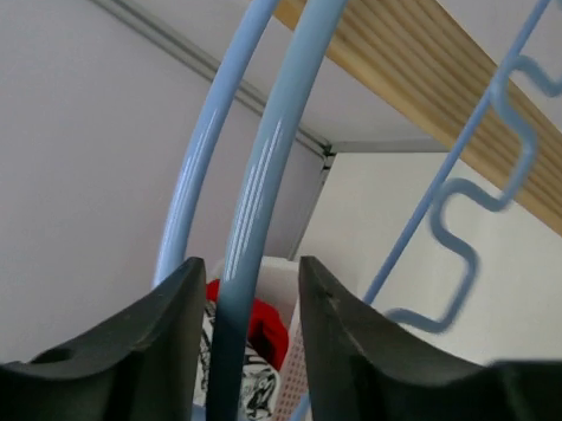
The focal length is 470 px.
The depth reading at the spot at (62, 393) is 4.4cm.
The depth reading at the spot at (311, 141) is 92.2cm.
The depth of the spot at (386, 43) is 19.3cm.
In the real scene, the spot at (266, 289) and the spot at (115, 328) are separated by 63.5cm, point to point.
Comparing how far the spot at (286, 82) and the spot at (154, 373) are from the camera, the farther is the spot at (286, 82).
